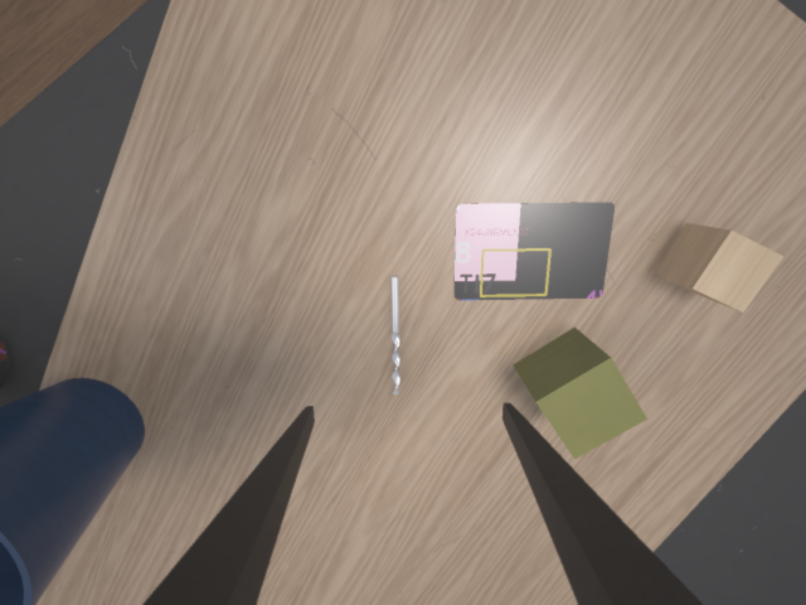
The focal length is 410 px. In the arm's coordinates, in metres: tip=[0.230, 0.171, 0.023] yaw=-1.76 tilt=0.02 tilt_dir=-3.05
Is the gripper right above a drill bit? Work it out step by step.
Drill bit: pixel (396, 329)
Going straight down, the gripper lands at: (404, 339)
Error right in the picture: about -0.005 m
Error up in the picture: about 0.008 m
Picture right, in the arm's axes = (cos(yaw), sin(yaw)) = (cos(-1.76), sin(-1.76)) = (-0.188, -0.982)
Picture up, in the arm's axes = (-sin(yaw), cos(yaw)) = (0.982, -0.188)
Move = error right * picture right + error up * picture up = -0.005 * (-0.188, -0.982) + 0.008 * (0.982, -0.188) = (0.009, 0.003) m
Goal = tip + move = (0.230, 0.171) + (0.009, 0.003) = (0.239, 0.174) m
Length of the move = sqrt(0.009^2 + 0.003^2) = 0.009 m
Lined up (within 0.02 m)? 0.009 < 0.02, so yes
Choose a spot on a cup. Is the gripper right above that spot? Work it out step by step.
Cup: pixel (58, 475)
Going straight down, the gripper lands at: (404, 339)
Error right in the picture: about -0.158 m
Error up in the picture: about -0.034 m
Picture right, in the arm's axes = (cos(yaw), sin(yaw)) = (cos(-1.76), sin(-1.76)) = (-0.188, -0.982)
Picture up, in the arm's axes = (-sin(yaw), cos(yaw)) = (0.982, -0.188)
Move = error right * picture right + error up * picture up = -0.158 * (-0.188, -0.982) + (-0.034) * (0.982, -0.188) = (-0.004, 0.162) m
Goal = tip + move = (0.230, 0.171) + (-0.004, 0.162) = (0.226, 0.333) m
Length of the move = sqrt((-0.004)^2 + 0.162^2) = 0.162 m
Lined up (within 0.02 m)? 0.162 >= 0.02, so no
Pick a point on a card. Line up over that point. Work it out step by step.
Card: pixel (532, 250)
Going straight down, the gripper lands at: (404, 339)
Error right in the picture: about 0.071 m
Error up in the picture: about 0.052 m
Picture right, in the arm's axes = (cos(yaw), sin(yaw)) = (cos(-1.76), sin(-1.76)) = (-0.188, -0.982)
Picture up, in the arm's axes = (-sin(yaw), cos(yaw)) = (0.982, -0.188)
Move = error right * picture right + error up * picture up = 0.071 * (-0.188, -0.982) + 0.052 * (0.982, -0.188) = (0.038, -0.079) m
Goal = tip + move = (0.230, 0.171) + (0.038, -0.079) = (0.268, 0.092) m
Length of the move = sqrt(0.038^2 + (-0.079)^2) = 0.088 m
Lined up to begin with (within 0.02 m)? 0.088 >= 0.02, so no
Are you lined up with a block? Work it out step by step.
Block: pixel (579, 392)
Going straight down, the gripper lands at: (404, 339)
Error right in the picture: about 0.088 m
Error up in the picture: about -0.014 m
Picture right, in the arm's axes = (cos(yaw), sin(yaw)) = (cos(-1.76), sin(-1.76)) = (-0.188, -0.982)
Picture up, in the arm's axes = (-sin(yaw), cos(yaw)) = (0.982, -0.188)
Move = error right * picture right + error up * picture up = 0.088 * (-0.188, -0.982) + (-0.014) * (0.982, -0.188) = (-0.030, -0.084) m
Goal = tip + move = (0.230, 0.171) + (-0.030, -0.084) = (0.200, 0.087) m
Length of the move = sqrt((-0.030)^2 + (-0.084)^2) = 0.089 m
Lined up (within 0.02 m)? 0.089 >= 0.02, so no
